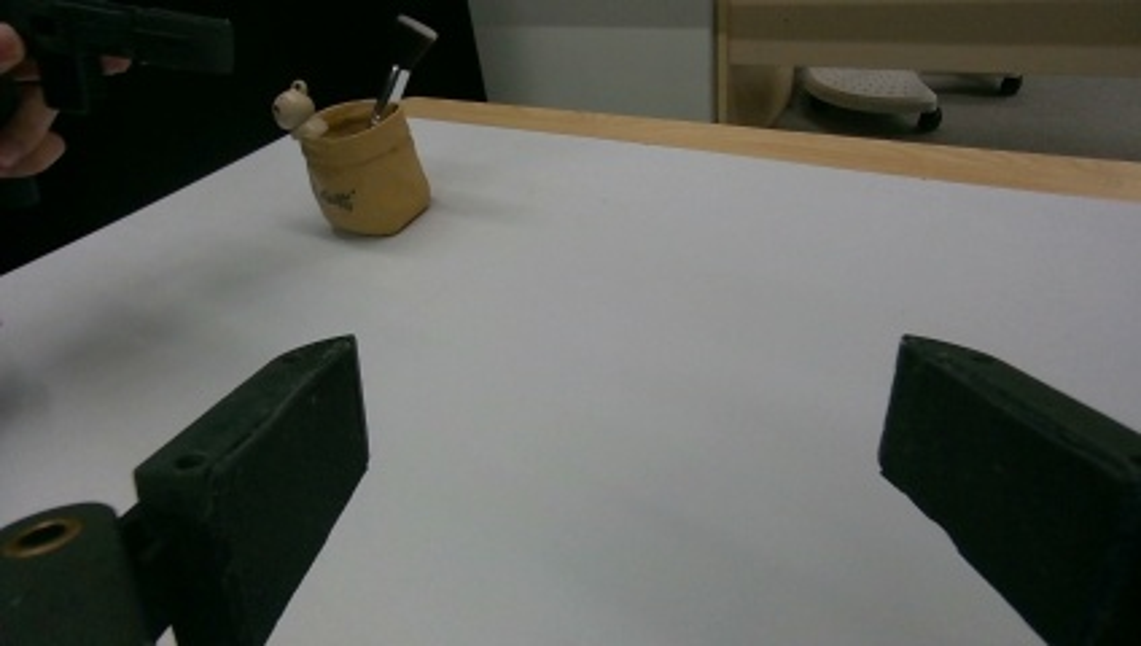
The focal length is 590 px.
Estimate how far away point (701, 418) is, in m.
0.256
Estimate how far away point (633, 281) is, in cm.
33.9
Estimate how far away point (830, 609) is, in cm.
18.9
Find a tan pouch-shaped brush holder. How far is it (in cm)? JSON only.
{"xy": [367, 173], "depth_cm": 39.6}
